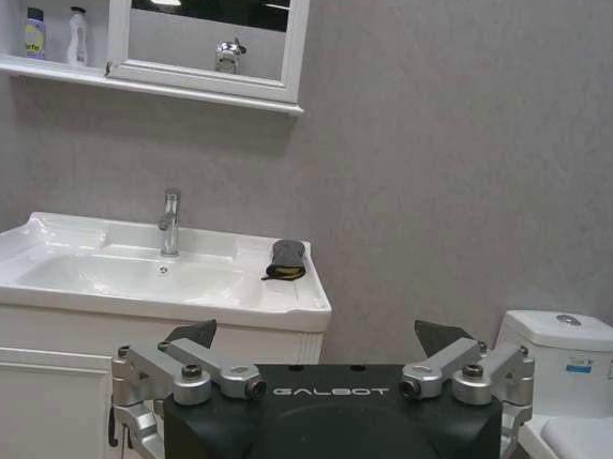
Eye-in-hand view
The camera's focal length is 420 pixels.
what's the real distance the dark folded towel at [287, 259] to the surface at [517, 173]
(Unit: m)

Roughly 0.646m.

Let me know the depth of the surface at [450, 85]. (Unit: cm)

Depth: 104.0cm.

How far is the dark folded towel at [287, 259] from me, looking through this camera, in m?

Roughly 1.017m.

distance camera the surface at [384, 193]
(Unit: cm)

About 108.2cm from the camera.

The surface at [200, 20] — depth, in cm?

91.7cm.

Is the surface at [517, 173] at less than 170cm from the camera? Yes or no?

yes

